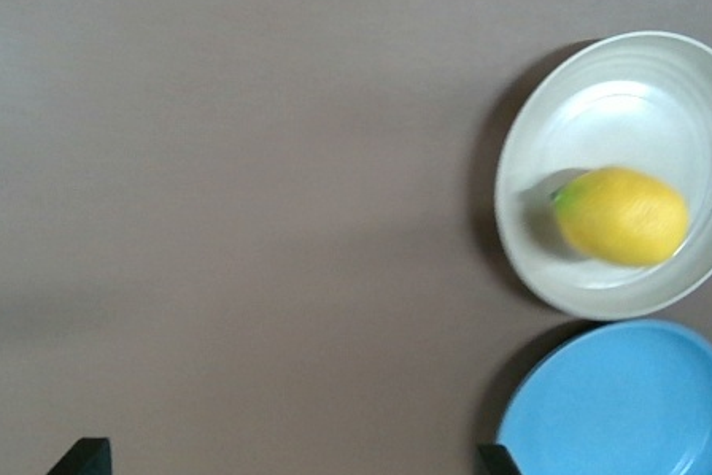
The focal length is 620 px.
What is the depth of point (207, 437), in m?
0.443
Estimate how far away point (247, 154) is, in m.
0.403
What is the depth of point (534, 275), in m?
0.428
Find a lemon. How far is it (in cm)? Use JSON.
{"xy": [622, 215], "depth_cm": 38.2}
